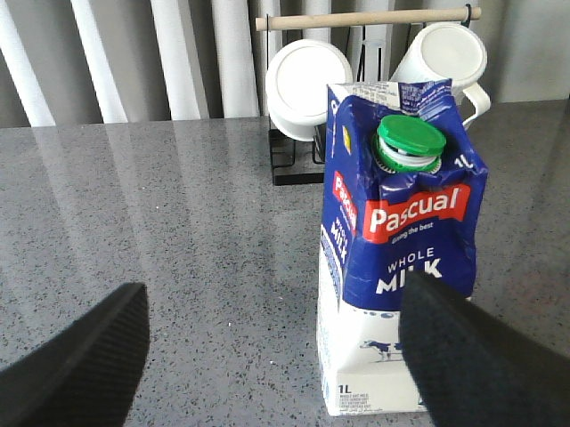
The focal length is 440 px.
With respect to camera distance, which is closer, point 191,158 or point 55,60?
point 191,158

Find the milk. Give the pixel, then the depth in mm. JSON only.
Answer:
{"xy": [400, 250], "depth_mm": 202}

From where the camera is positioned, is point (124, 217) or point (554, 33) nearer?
point (124, 217)

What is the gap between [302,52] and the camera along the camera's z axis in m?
0.43

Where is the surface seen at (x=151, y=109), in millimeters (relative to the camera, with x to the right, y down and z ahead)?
(-213, -134, 698)

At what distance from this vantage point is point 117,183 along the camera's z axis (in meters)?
0.54

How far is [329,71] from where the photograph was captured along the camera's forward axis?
1.394 ft

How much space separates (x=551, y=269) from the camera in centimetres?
39.2

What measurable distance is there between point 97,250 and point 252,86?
347 millimetres

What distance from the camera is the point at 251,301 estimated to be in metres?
0.37

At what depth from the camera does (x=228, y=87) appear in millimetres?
666

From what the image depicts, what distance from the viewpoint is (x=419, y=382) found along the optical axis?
0.10 m

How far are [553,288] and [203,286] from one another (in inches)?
11.78

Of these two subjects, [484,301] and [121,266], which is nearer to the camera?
[484,301]

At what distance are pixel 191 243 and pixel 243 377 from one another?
163mm

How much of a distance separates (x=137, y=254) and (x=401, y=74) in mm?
329

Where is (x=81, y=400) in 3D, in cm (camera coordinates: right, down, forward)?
(-3.4, 3.5, 7.4)

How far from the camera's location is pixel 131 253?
42.6cm
